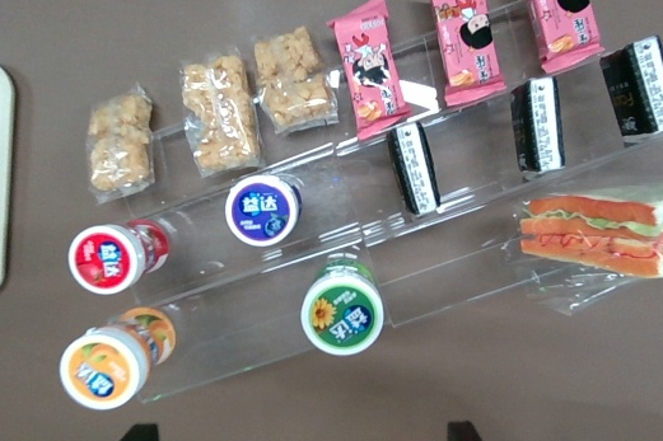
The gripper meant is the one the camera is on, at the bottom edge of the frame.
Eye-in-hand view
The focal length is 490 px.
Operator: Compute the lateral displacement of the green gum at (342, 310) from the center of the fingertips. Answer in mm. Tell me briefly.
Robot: Maybe 11 millimetres to the right.
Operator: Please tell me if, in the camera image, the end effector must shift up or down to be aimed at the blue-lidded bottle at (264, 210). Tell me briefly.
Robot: Needs to go up.
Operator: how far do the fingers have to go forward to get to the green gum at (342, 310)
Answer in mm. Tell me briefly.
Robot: Roughly 172 millimetres ahead of the tips.
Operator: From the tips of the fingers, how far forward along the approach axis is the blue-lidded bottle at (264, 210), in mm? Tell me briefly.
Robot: Approx. 235 millimetres.
